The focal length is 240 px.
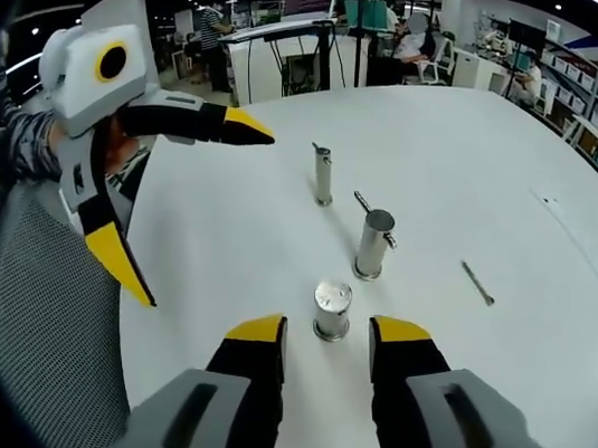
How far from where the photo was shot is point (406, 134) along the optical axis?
335 millimetres

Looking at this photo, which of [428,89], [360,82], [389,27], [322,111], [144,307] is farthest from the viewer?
[360,82]

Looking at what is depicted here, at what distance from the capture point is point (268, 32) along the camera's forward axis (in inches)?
14.99

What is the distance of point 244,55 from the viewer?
1474mm

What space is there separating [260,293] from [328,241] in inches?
2.98

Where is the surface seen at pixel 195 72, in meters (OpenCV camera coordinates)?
(-1.967, -2.739, 3.364)

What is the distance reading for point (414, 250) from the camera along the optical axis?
0.198m

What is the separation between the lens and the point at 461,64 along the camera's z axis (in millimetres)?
2036

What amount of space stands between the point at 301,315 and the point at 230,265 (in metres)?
0.078

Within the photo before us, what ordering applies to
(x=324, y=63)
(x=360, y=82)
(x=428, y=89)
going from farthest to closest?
(x=360, y=82) > (x=324, y=63) > (x=428, y=89)

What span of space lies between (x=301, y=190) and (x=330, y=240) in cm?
7.6

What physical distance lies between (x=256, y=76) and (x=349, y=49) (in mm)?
794

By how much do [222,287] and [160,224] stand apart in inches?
4.96

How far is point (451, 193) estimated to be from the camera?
0.241 meters

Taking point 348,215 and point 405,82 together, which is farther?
point 405,82

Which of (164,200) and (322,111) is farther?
(322,111)

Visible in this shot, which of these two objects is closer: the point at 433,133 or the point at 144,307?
the point at 144,307

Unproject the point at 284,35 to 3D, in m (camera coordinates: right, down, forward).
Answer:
(-0.048, -0.492, 0.472)

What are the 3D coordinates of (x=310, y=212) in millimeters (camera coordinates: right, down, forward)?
(11, -11, 240)

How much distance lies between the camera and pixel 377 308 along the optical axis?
168mm

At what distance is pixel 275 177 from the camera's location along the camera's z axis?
0.925ft

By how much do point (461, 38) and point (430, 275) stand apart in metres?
5.640

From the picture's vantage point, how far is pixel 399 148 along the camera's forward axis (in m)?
0.309
